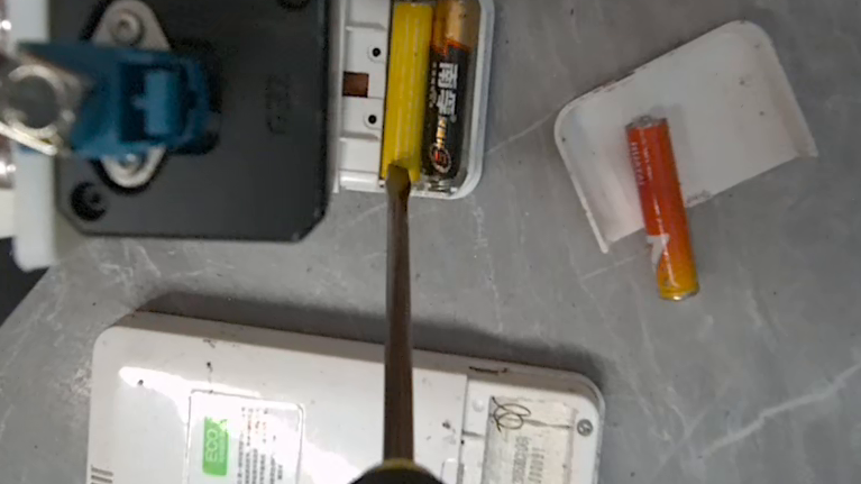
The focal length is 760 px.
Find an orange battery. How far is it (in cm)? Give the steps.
Location: (648, 130)
Edges: (644, 117), (681, 299)
Apparent size = sqrt((681 - 644)^2 + (299 - 117)^2) = 186 px
Actual size ≈ 4.3 cm
Depth = focal length * actual size / apparent size = 760 * 4.3 / 186 = 17.6 cm
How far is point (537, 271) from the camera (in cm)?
20.4
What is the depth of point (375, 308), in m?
0.212
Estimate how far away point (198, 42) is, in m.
0.084
